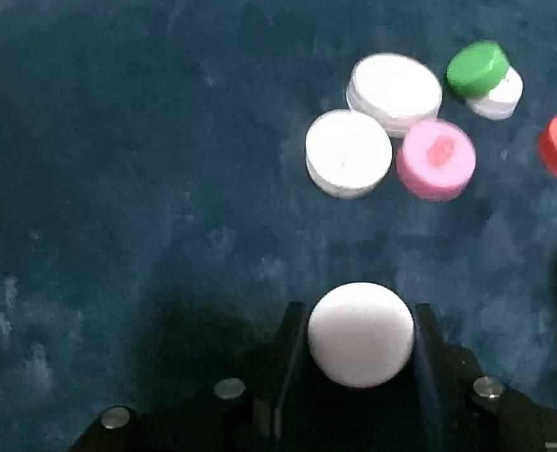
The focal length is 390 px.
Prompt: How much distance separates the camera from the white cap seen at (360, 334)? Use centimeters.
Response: 10.7

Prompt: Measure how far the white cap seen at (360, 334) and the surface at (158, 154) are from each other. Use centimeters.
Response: 10.1

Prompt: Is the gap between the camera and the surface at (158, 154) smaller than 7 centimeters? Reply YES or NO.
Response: NO

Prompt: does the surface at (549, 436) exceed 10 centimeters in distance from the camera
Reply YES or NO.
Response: NO

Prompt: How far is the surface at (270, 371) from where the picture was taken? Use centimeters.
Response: 8.9

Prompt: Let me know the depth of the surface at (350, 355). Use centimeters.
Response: 10.6

